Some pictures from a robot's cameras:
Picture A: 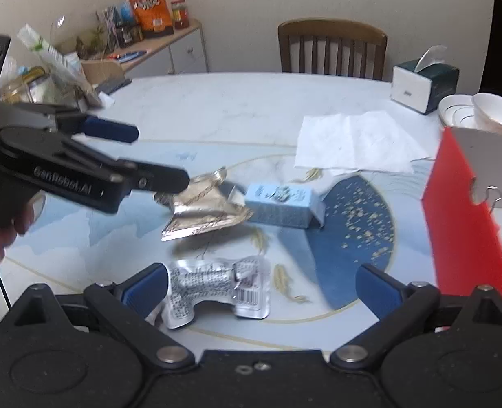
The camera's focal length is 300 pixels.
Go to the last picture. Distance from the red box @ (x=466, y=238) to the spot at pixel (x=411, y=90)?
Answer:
My estimate is 39.0 cm.
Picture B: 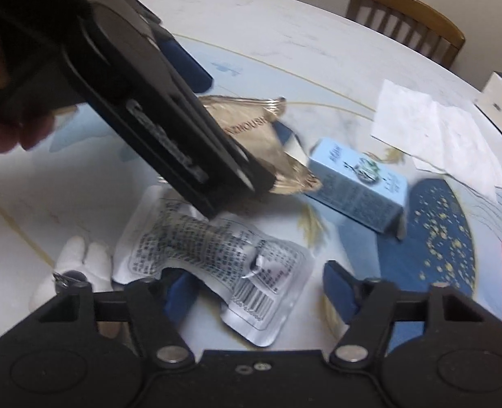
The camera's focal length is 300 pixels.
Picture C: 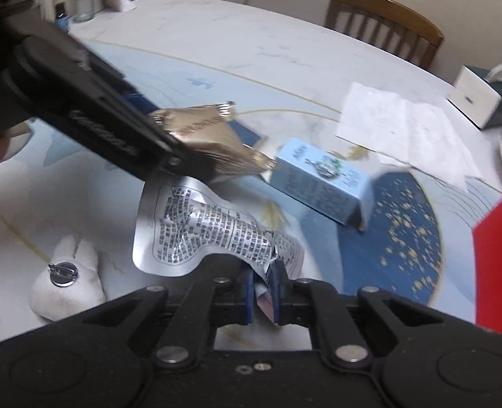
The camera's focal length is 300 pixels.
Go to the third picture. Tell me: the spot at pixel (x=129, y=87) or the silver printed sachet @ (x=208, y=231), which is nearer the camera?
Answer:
I'd say the silver printed sachet @ (x=208, y=231).
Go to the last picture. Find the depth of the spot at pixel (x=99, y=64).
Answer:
Its depth is about 17.4 cm.
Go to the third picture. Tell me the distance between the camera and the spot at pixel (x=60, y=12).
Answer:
I'd say 38.8 cm.
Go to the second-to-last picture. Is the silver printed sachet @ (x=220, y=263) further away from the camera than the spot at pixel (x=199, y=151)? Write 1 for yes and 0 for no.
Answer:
1
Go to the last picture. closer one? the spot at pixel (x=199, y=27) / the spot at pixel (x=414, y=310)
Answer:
The spot at pixel (x=414, y=310) is the nearer one.
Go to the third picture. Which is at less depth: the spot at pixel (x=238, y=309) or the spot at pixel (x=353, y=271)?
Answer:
Looks like the spot at pixel (x=238, y=309).
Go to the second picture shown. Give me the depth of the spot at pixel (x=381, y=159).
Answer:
25.7 cm, roughly.
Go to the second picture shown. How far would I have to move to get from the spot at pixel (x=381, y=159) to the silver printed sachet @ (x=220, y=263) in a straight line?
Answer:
About 18.3 cm apart.
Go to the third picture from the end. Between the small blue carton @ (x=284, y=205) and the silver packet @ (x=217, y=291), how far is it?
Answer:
Looks like 11.2 cm.
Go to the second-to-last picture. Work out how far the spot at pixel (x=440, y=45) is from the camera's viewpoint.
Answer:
83.1 cm.
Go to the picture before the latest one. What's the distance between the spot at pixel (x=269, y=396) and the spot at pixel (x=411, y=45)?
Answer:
roughly 124.9 cm
